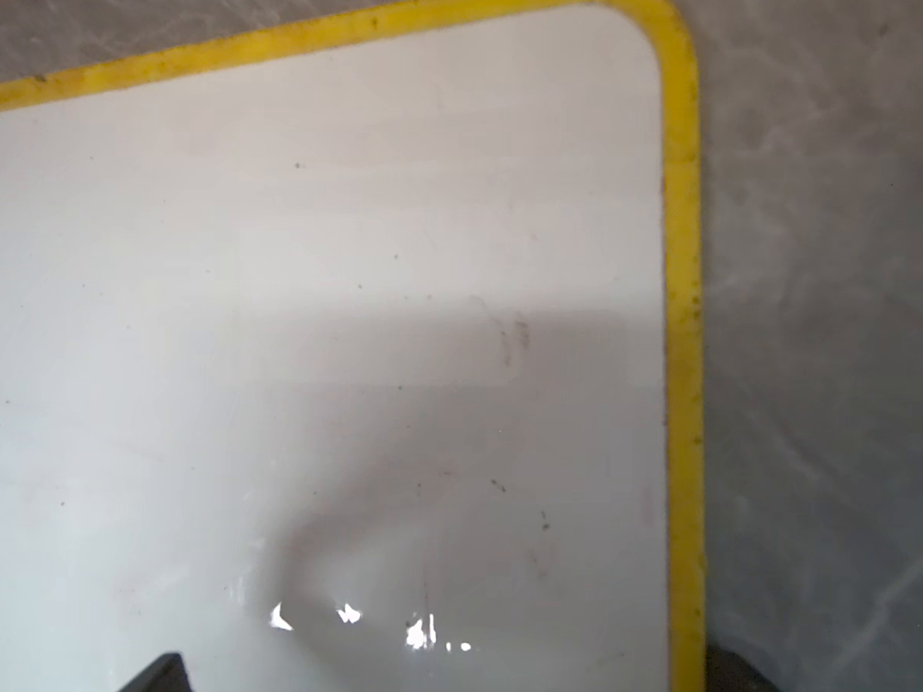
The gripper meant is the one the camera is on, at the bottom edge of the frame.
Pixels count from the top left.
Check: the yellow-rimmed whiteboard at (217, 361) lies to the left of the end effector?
yes

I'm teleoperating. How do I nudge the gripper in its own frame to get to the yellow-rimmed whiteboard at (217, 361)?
left by 5.1 cm / up by 4.2 cm / forward by 4.0 cm

